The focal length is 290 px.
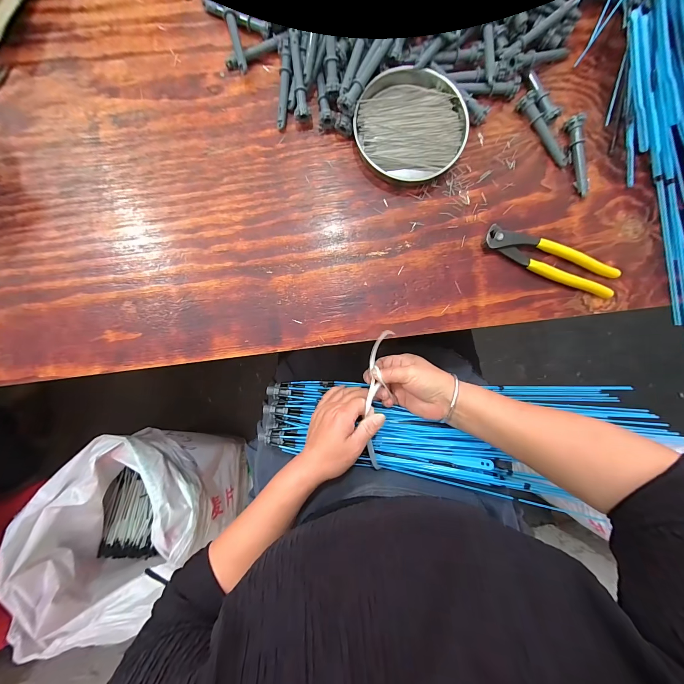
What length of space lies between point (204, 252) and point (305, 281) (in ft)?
0.41

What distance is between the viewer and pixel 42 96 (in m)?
0.36

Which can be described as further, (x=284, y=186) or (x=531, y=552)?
(x=284, y=186)

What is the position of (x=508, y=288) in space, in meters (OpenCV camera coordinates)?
(0.207, -0.067, 0.366)

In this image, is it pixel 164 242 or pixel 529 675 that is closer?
pixel 529 675

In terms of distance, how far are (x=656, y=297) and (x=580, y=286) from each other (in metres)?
0.11

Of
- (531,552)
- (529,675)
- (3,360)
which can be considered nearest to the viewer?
(529,675)

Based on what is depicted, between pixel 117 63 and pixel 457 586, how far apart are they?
0.63m

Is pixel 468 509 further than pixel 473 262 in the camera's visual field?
No

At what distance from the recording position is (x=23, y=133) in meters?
0.36

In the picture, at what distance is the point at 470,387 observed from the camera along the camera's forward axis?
1.122 ft

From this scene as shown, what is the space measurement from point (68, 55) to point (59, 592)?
939 millimetres

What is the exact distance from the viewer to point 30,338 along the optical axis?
1.113ft

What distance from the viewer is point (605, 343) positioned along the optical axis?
3.440ft

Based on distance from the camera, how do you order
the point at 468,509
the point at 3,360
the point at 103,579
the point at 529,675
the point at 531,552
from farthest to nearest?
the point at 103,579 → the point at 3,360 → the point at 468,509 → the point at 531,552 → the point at 529,675

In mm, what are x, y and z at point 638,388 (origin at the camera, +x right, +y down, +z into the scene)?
(1132, 178, 1125)

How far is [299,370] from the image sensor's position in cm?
50.3

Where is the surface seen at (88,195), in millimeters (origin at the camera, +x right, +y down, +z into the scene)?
(-303, -175, 352)

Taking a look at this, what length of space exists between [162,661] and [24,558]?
61.7cm

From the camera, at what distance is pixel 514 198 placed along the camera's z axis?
367mm

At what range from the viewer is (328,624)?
18.3 cm

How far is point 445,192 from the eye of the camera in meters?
0.37

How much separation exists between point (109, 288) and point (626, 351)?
1535mm
